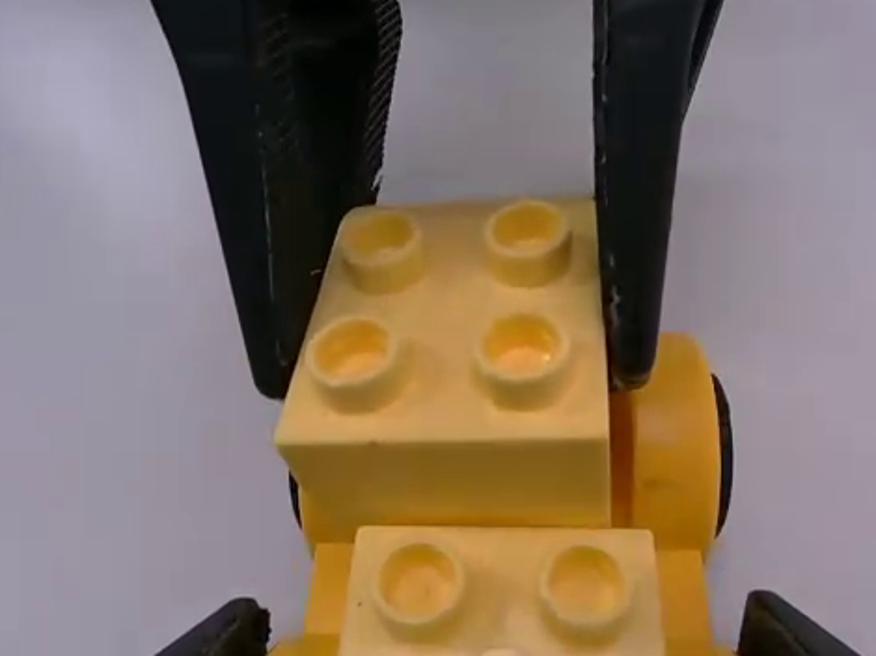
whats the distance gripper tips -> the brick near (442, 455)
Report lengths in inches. 1.4
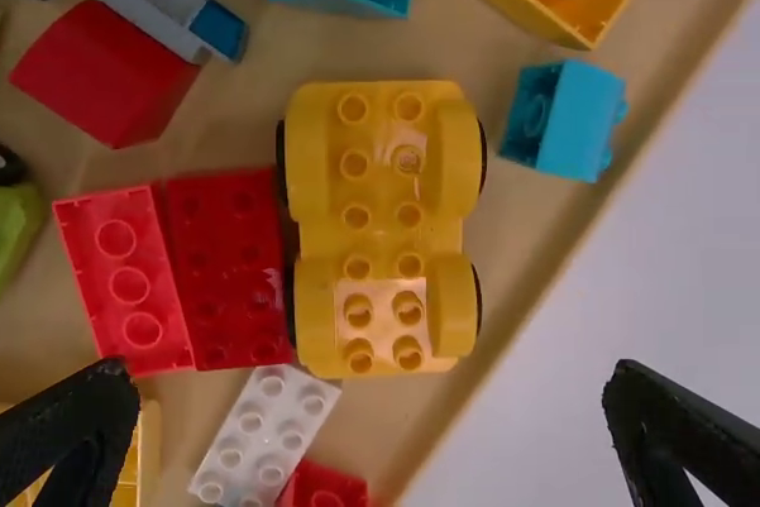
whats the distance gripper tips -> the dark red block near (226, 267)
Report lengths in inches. 3.0
